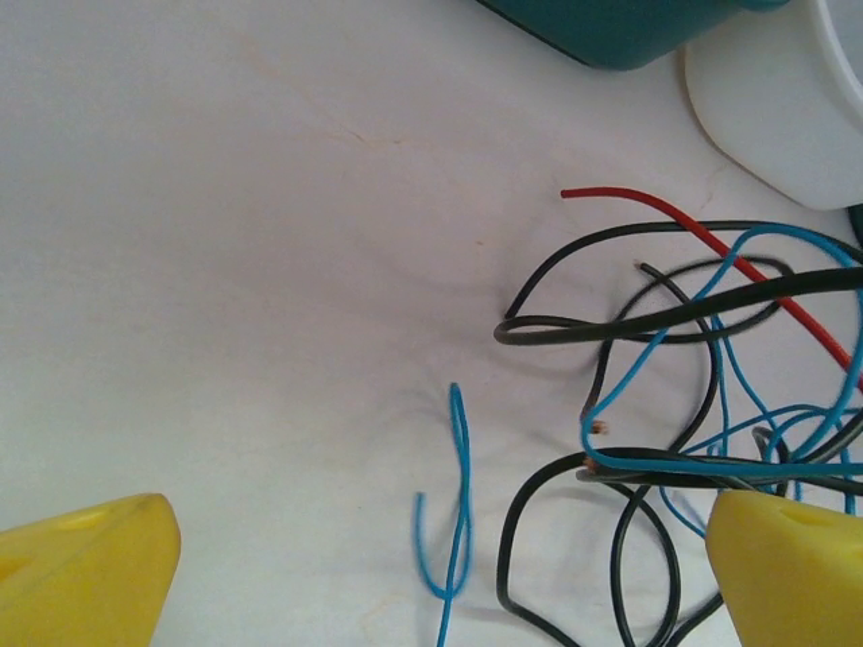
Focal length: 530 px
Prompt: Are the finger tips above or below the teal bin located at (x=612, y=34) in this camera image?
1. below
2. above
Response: 1

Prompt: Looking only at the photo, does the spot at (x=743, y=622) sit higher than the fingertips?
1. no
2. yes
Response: 1

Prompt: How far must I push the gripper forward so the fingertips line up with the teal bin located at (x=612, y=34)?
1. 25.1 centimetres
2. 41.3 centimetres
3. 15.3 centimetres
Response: 3

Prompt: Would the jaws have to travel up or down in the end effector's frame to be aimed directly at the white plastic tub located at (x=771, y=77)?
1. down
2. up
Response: 2

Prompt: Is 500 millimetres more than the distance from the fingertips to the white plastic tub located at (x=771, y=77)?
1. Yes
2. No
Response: 1

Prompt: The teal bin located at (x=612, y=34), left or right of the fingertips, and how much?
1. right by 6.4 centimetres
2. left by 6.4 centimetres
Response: 1

